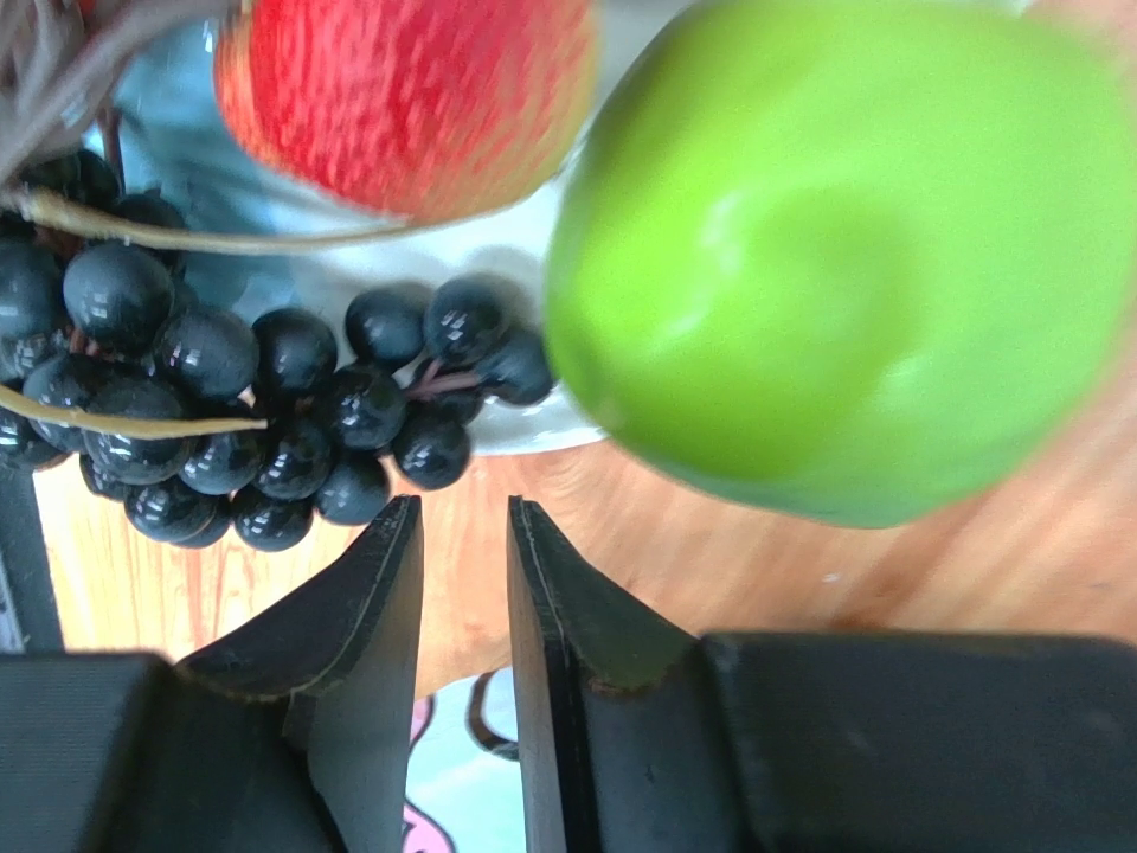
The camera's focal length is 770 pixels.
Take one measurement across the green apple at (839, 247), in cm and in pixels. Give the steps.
Real span ≈ 7.1 cm
Edges: (569, 185), (1125, 314)
Apparent span = √((1125 - 569)² + (314 - 185)²) = 571 px
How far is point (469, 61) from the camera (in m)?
0.078
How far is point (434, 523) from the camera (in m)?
0.236
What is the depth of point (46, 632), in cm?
32.5
